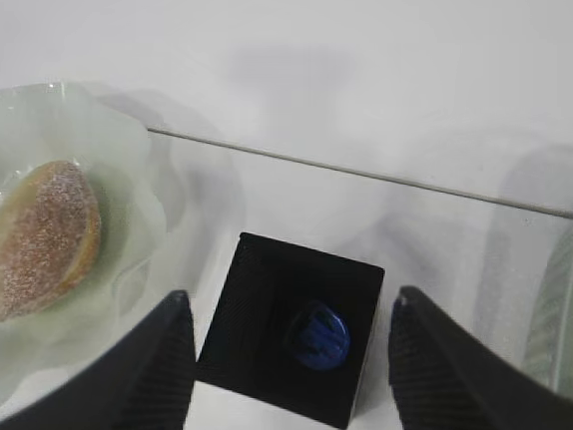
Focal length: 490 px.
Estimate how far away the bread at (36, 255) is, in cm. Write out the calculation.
Real span ≈ 9.6 cm
Edge pixels: (36, 169), (36, 310)
Span in pixels = 310 − 169 = 141 px
Distance = focal length × real span / span in pixels = 490 × 9.6 / 141 = 33.4 cm
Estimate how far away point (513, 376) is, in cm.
8.0
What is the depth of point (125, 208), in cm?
36.7
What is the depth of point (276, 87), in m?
0.397
